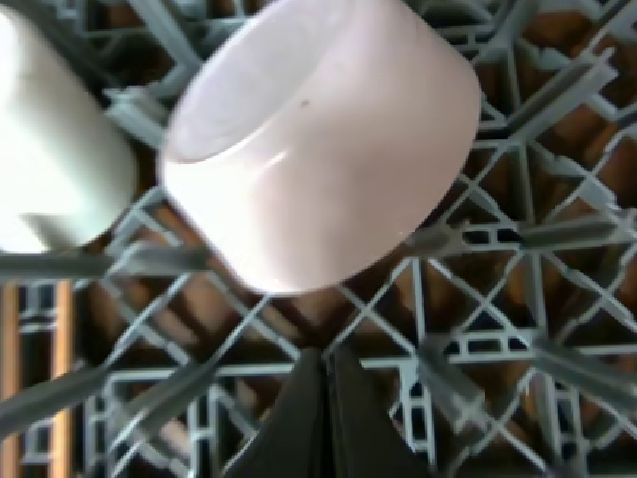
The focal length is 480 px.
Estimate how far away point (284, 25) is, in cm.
16.3
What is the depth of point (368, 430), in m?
0.062
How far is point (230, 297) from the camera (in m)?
0.222
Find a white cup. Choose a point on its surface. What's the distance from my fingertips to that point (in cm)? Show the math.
Where the fingertips would meet: at (316, 386), depth ≈ 9.5 cm
White cup: at (326, 114), depth ≈ 12.8 cm
Ahead = object depth - fingertip depth = 12.8 - 9.5 = 3.3 cm
Right of the fingertips ≈ 0.3 cm
Down from the fingertips ≈ -6.1 cm
Total distance = √(ahead² + right² + down²) = √(3.3² + 0.3² + (-6.1)²) = 6.9 cm
